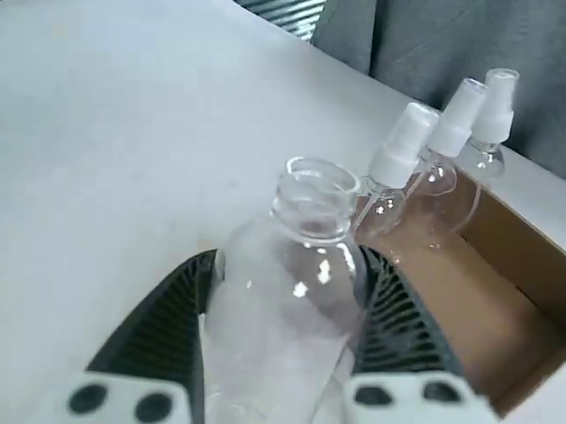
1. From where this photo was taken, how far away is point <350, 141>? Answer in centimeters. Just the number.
45.8
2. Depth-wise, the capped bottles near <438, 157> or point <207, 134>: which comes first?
capped bottles near <438, 157>
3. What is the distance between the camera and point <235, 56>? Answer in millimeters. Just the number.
569
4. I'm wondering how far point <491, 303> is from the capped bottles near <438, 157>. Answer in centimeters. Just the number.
13.6
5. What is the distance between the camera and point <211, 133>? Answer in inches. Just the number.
17.3
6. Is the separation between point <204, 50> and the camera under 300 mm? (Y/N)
N
